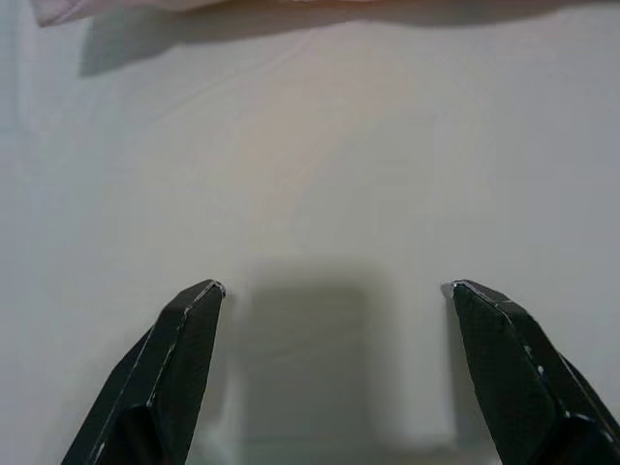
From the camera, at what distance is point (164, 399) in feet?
0.23

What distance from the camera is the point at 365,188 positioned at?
0.13m

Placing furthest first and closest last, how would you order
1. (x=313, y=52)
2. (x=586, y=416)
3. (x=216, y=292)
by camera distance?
(x=313, y=52)
(x=216, y=292)
(x=586, y=416)

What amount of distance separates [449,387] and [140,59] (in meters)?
0.18

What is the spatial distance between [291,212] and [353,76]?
66 millimetres

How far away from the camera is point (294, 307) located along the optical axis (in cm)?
11.6

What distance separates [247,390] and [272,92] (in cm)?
11.1

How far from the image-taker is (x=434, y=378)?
105mm

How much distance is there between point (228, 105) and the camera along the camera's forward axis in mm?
159

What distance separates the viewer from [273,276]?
120 millimetres

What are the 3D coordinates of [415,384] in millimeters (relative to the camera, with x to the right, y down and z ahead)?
(27, 41, 106)

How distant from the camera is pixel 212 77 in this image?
16.6cm

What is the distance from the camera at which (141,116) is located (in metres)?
0.17

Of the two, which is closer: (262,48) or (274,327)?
(274,327)

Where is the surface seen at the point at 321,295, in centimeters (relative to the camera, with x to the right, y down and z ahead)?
(0.2, 1.9, 11.6)

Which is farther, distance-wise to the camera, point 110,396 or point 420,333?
point 420,333

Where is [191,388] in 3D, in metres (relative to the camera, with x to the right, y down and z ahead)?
(-0.026, 0.034, 0.084)

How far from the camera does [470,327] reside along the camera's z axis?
9.8cm

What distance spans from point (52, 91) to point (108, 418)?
0.18 meters

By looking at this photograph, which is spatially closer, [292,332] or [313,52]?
[292,332]

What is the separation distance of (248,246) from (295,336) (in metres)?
0.03

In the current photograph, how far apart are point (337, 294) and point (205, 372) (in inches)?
1.68

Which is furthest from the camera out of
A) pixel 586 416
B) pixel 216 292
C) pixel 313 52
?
pixel 313 52
